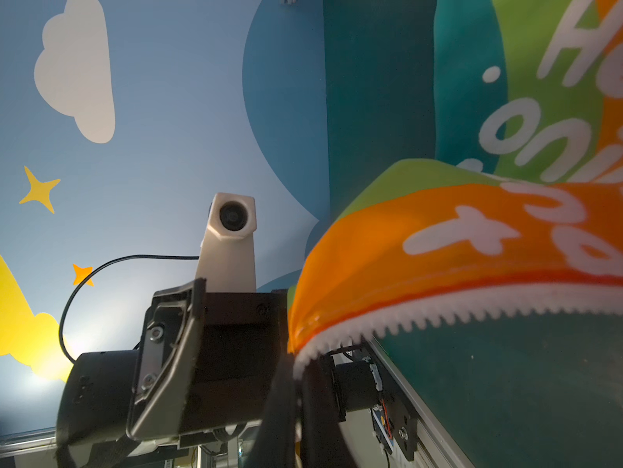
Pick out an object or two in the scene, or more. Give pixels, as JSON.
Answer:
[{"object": "white zipper teeth", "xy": [444, 306]}]

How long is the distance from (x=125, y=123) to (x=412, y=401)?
2.522 ft

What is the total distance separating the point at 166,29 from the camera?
22.56 inches

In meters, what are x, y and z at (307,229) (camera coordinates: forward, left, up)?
(0.732, 0.015, 0.015)

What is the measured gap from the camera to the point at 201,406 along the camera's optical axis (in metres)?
0.13

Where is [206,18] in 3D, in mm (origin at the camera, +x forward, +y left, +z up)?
(590, 257, 492)

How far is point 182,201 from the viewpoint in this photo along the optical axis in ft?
2.12

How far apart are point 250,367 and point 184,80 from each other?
0.68m

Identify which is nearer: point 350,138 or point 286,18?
point 350,138

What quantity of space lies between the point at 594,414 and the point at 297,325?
202 mm

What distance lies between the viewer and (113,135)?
0.58 m

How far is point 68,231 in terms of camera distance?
596 mm

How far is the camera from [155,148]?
2.004 ft

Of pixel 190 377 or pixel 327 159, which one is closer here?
pixel 190 377

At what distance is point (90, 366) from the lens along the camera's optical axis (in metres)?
0.18

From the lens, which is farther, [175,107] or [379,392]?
[175,107]

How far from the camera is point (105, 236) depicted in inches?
24.31

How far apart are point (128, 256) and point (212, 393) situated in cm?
65.2
